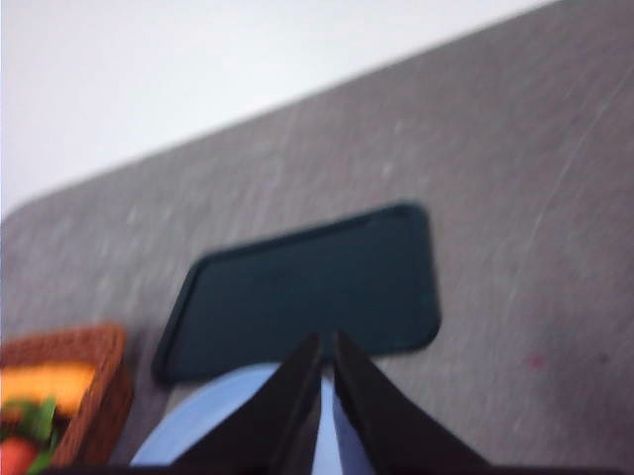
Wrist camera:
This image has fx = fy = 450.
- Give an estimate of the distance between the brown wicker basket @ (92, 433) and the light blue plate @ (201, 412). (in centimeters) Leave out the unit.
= 8.6
